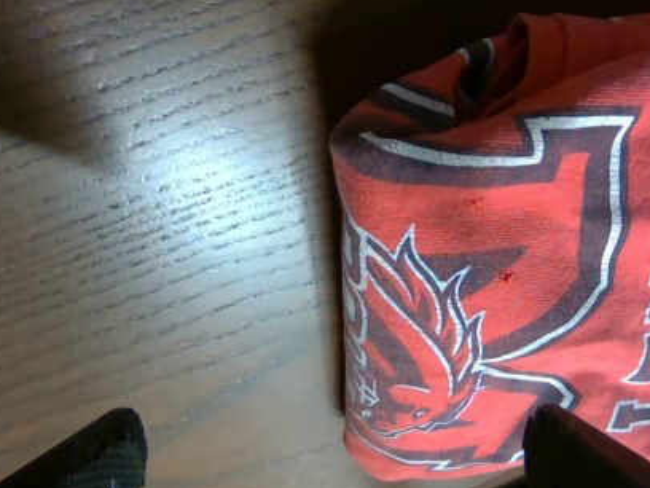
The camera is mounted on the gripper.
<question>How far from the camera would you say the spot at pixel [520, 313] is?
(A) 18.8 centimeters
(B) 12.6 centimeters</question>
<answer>B</answer>
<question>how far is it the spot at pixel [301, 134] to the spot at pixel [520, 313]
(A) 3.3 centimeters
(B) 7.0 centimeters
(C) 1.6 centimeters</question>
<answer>B</answer>
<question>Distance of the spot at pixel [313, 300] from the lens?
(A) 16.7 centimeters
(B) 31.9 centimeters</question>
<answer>A</answer>
